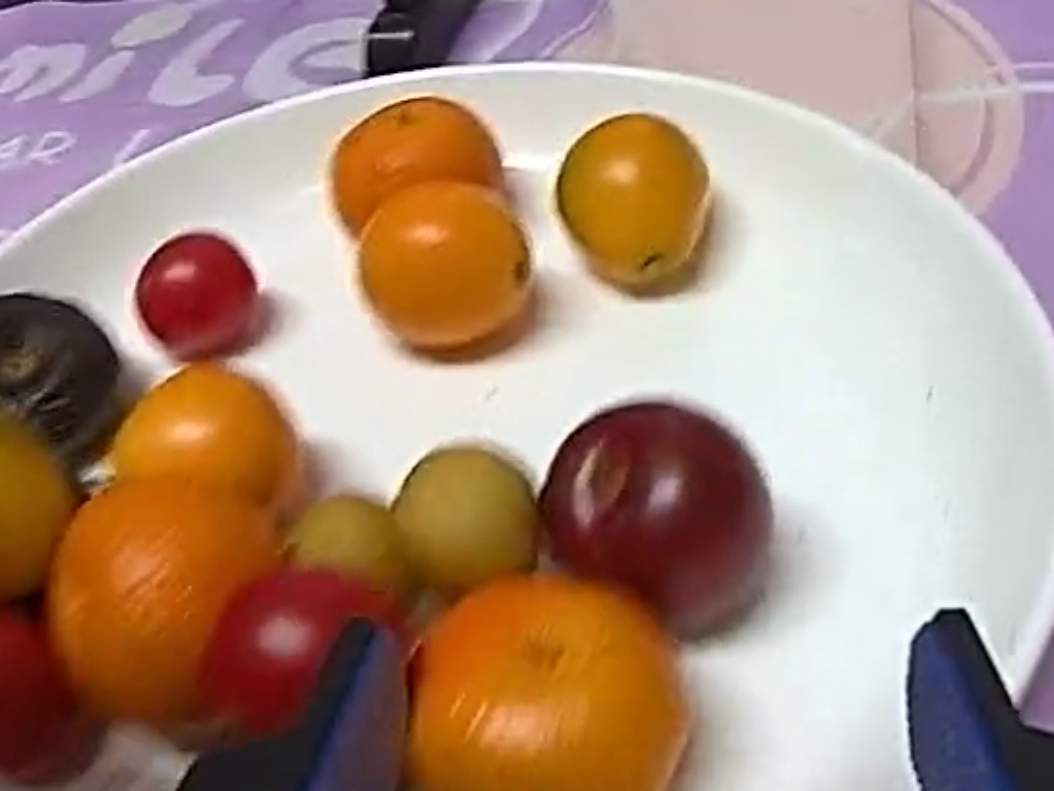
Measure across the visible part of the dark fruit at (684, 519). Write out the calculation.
Real span ≈ 3.9 cm
Endpoints: (559, 449), (763, 563)
Span in the image = √((763 − 559)² + (563 − 449)²) = 234 px
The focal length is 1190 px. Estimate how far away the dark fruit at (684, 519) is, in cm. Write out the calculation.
Depth = focal length × real span / span in the image = 1190 × 3.9 / 234 = 19.8 cm
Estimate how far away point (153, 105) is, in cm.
37.3
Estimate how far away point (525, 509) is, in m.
0.196
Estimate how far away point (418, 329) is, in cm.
25.9
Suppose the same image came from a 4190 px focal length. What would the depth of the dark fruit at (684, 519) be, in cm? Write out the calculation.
Depth = focal length × real span / span in the image = 4190 × 3.9 / 234 = 69.8 cm
